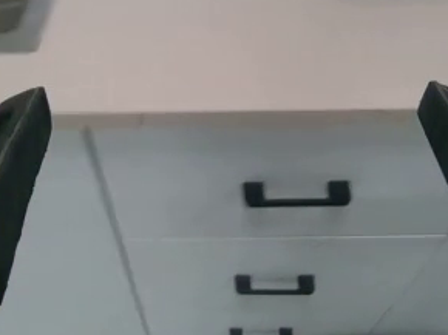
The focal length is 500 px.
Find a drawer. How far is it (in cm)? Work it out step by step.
Pixel: (362, 270)
Edge pixels: (142, 294), (403, 291)
Apparent span = √((403 - 142)² + (294 - 291)²) = 261 px
Real span ≈ 37.6 cm
Depth = focal length × real span / apparent span = 500 × 37.6 / 261 = 72.0 cm
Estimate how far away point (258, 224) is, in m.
0.543
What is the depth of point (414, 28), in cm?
43.4
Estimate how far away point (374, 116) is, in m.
0.376
